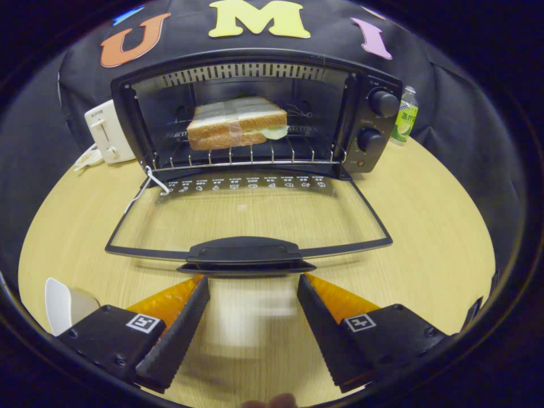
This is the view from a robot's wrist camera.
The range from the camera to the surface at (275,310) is 5 in.
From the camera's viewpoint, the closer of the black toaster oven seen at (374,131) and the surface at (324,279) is the surface at (324,279).
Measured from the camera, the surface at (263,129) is 7 in away.
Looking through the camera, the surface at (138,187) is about 10 in away.
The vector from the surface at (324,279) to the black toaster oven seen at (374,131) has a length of 8 in.
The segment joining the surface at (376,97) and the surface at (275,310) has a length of 11 in.
